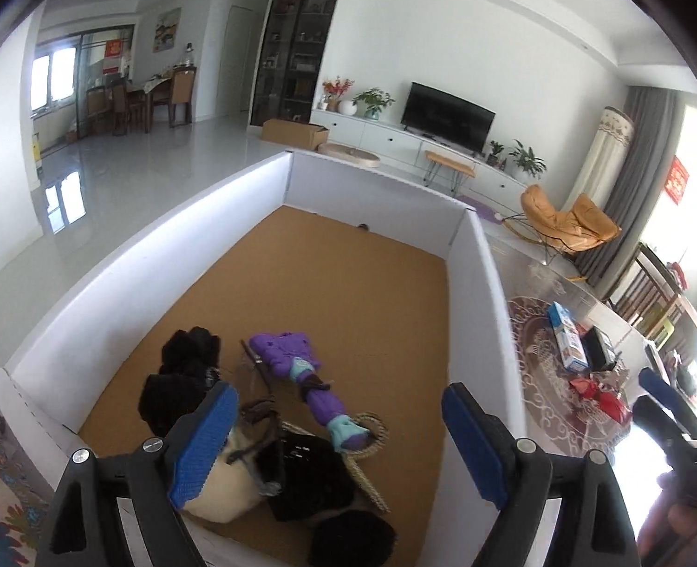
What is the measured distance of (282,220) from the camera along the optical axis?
1.420 ft

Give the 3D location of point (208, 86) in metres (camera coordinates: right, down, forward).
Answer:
(-1.909, -2.860, 2.983)

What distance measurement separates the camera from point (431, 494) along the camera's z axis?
0.586ft

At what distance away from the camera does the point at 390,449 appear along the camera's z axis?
0.206 m

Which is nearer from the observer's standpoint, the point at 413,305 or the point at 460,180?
the point at 413,305

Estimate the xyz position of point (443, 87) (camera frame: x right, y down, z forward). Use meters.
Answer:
(0.968, -1.990, 2.274)

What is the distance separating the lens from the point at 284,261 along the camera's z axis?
1.177 ft

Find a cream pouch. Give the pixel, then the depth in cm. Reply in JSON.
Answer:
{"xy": [226, 491], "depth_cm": 11.5}

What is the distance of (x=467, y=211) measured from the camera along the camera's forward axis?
40.2cm

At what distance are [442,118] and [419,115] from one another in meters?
0.238

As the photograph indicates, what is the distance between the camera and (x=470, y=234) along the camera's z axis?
36.2 cm

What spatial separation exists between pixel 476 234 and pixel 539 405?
234 millimetres

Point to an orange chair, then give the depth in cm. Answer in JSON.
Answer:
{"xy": [567, 223], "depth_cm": 165.0}

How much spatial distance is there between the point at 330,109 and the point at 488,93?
5.486ft

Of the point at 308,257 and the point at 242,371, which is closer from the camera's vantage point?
the point at 242,371

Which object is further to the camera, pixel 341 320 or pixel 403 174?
pixel 403 174

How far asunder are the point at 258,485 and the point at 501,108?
10.558 feet

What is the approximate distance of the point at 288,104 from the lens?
272.6 centimetres

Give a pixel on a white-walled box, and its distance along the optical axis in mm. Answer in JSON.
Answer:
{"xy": [381, 191], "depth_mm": 423}

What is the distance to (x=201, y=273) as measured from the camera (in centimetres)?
30.0
